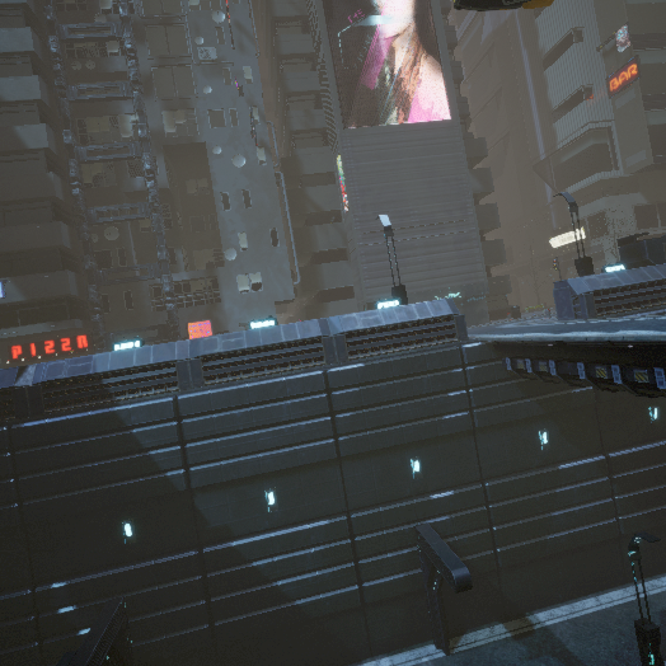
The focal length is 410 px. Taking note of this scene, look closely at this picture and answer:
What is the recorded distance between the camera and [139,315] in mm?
27441

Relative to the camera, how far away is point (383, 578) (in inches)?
671

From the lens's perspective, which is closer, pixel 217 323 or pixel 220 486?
pixel 220 486

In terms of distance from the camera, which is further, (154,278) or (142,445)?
(154,278)

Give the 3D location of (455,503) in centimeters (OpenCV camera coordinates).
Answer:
(516, 721, 1754)

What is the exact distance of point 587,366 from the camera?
520 inches

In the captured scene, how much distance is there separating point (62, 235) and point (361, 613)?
25653 mm

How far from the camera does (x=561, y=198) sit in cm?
4636

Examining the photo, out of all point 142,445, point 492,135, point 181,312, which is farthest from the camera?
point 492,135

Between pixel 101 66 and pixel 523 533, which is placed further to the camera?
pixel 101 66

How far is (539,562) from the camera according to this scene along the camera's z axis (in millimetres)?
18344

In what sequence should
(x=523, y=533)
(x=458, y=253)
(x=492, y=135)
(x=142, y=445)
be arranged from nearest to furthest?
(x=142, y=445)
(x=523, y=533)
(x=458, y=253)
(x=492, y=135)

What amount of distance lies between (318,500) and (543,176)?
49.1 meters

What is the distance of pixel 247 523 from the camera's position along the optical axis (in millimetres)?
16330

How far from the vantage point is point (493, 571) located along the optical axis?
18.0 metres

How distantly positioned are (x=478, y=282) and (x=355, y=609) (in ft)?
72.4

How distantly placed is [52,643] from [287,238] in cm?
3299

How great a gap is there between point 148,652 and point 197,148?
29.1 meters

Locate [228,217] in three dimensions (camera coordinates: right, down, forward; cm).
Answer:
(-749, -820, 2852)

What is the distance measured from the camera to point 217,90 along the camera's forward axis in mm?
28542

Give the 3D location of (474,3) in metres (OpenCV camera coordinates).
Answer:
(5.40, -12.64, 15.38)

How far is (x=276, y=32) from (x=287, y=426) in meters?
31.2

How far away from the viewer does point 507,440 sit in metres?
18.2
